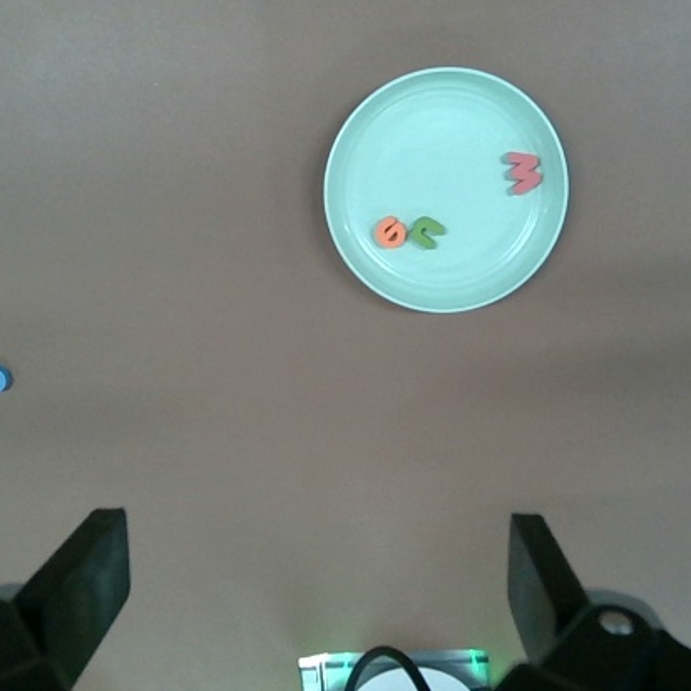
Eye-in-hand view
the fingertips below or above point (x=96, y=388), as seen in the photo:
below
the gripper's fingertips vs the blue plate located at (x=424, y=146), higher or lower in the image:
lower
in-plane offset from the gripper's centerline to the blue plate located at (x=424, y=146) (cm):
right by 6.2, up by 13.6
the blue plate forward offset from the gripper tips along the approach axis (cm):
39.3
